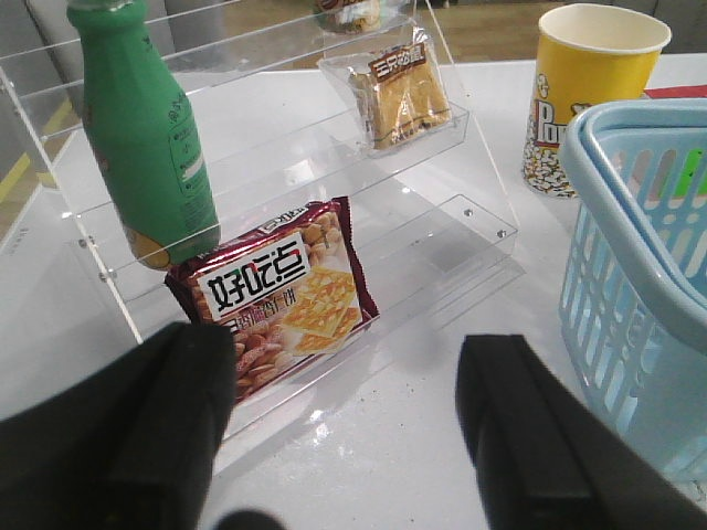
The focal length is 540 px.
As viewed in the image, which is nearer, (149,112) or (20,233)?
(149,112)

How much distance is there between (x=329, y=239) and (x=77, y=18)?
20.9cm

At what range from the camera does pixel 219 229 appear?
1.279 ft

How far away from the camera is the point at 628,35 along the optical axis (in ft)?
1.817

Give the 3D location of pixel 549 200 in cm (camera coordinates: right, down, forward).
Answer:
(22.0, -4.5, 61.2)

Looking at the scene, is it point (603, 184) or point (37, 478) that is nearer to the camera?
point (37, 478)

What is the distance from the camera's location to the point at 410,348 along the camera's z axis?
46.2cm

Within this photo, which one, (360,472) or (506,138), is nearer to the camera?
(360,472)

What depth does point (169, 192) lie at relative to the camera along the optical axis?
35.4cm

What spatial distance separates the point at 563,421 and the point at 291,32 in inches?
16.10

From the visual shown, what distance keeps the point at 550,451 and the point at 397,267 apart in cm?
45.9

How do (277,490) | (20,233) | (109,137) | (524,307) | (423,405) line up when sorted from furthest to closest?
(20,233) → (524,307) → (423,405) → (277,490) → (109,137)

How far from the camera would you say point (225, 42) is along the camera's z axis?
40.1cm

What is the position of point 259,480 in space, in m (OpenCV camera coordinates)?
(-0.067, 0.168, 0.381)

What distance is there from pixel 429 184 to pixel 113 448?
0.585m

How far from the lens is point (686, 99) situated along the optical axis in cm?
39.5

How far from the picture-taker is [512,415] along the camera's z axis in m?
0.085

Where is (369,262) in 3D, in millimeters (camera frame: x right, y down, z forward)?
(15, 22, 543)

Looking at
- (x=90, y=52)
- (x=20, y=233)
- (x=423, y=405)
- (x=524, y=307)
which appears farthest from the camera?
(x=20, y=233)

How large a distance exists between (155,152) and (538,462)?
0.308 metres

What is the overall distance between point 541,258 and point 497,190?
11.7cm

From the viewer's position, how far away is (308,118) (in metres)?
0.765

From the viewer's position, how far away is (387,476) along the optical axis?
379 millimetres
